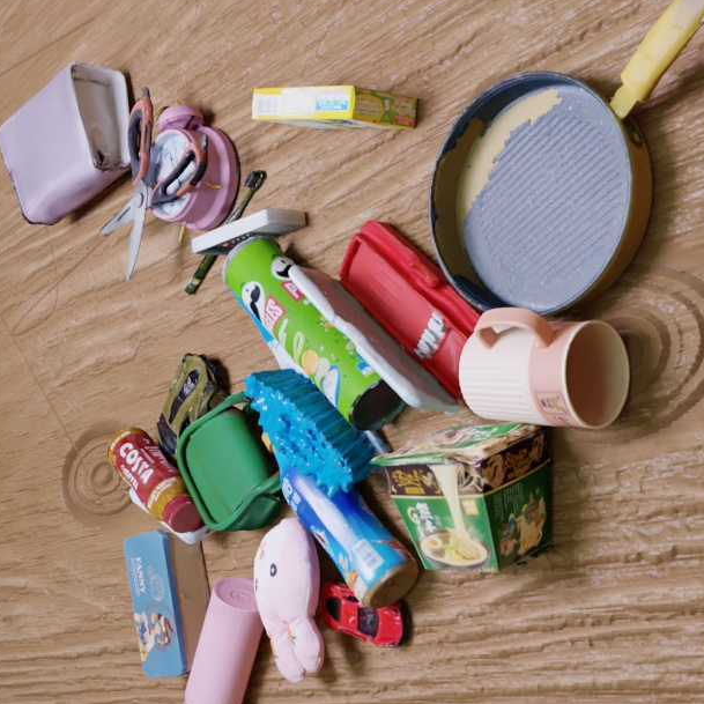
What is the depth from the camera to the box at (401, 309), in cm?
94.7
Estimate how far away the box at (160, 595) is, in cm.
125.8
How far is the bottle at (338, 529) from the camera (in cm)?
104.0
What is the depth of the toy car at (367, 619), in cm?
103.7
